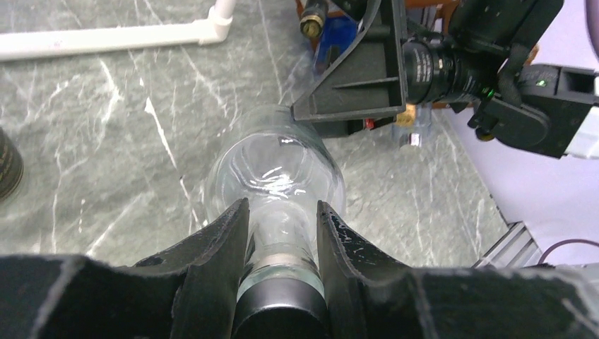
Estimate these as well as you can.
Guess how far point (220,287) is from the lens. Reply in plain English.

Looking through the camera, point (220,287) is about 3.3 in away.

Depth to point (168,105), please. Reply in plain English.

The camera's distance to point (168,105) comes out to 15.7 in.

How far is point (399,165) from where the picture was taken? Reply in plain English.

The camera sees point (399,165) at a depth of 22.3 in.

